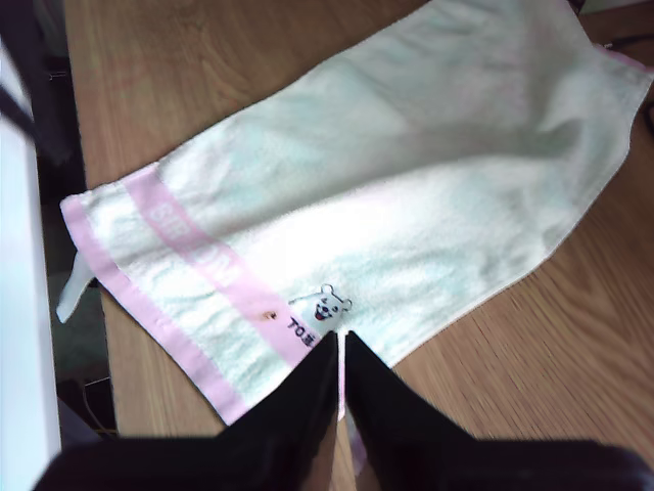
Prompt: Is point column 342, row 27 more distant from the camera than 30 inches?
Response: No.

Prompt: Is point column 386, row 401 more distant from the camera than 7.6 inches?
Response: No.

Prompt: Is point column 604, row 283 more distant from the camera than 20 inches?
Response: No.

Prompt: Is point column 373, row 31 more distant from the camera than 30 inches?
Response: No.

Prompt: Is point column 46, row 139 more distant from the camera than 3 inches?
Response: Yes.

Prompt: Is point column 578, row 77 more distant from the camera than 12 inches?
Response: Yes.

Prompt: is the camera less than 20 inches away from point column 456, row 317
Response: Yes.

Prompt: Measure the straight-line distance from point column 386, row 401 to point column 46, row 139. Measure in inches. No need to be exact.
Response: 8 inches.

